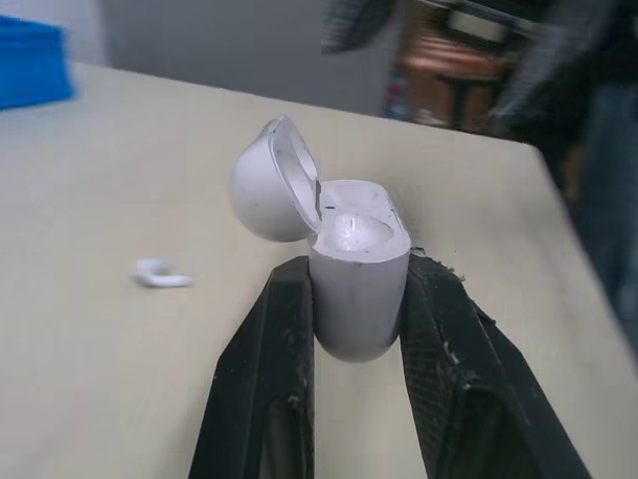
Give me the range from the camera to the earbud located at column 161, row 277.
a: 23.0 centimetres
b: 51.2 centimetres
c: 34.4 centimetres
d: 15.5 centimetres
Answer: a
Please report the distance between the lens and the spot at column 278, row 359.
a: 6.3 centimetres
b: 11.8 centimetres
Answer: a
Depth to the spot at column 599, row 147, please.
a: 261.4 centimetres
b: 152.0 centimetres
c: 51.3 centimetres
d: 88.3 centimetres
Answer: d
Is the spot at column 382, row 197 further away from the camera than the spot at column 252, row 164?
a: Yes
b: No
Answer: a
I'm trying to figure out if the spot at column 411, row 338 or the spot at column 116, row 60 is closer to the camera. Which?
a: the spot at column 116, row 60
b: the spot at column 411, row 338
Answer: b
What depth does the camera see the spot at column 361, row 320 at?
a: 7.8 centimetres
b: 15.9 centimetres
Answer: a
